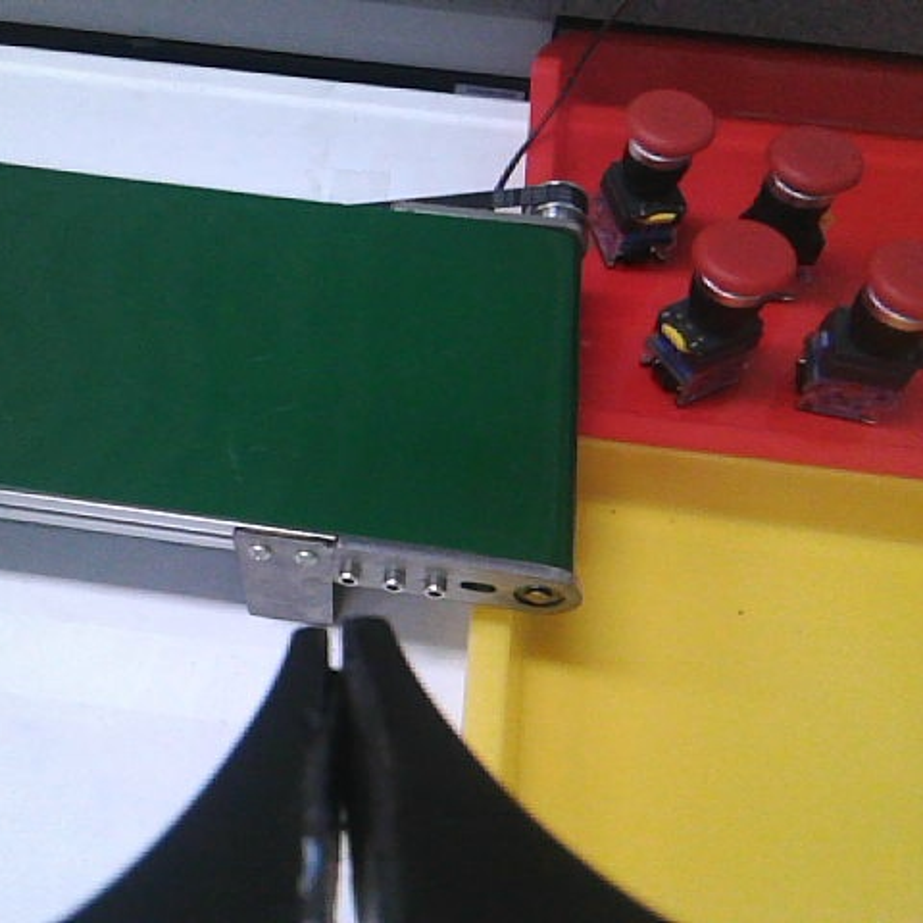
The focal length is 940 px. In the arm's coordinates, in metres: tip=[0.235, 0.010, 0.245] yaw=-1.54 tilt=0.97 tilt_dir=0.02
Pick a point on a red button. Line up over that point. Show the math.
Red button: at (670, 120)
Where the gripper would land: below the image
Offset right in the image ≈ 0.140 m
Offset up in the image ≈ 0.297 m
Image right, in the arm's axes = (cos(yaw), sin(yaw)) = (cos(-1.54), sin(-1.54)) = (0.031, -1.000)
Image up, in the arm's axes = (-sin(yaw), cos(yaw)) = (1.000, 0.031)
Move = offset right × image right + offset up × image up = 0.140 × (0.031, -1.000) + 0.297 × (1.000, 0.031) = (0.301, -0.131) m
Target = tip + move = (0.235, 0.010) + (0.301, -0.131) = (0.536, -0.121) m
Distance to move = √(0.301² + (-0.131)²) = 0.328 m
Already lined up (within 0.02 m)? 0.328 ≥ 0.02, so no
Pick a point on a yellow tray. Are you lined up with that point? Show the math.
Yellow tray: at (729, 729)
Where the gripper would land: below the image
Offset right in the image ≈ 0.136 m
Offset up in the image ≈ 0.069 m
Image right, in the arm's axes = (cos(yaw), sin(yaw)) = (cos(-1.54), sin(-1.54)) = (0.031, -1.000)
Image up, in the arm's axes = (-sin(yaw), cos(yaw)) = (1.000, 0.031)
Move = offset right × image right + offset up × image up = 0.136 × (0.031, -1.000) + 0.069 × (1.000, 0.031) = (0.073, -0.134) m
Target = tip + move = (0.235, 0.010) + (0.073, -0.134) = (0.308, -0.124) m
Distance to move = √(0.073² + (-0.134)²) = 0.153 m
Lined up (within 0.02 m)? 0.153 ≥ 0.02, so no
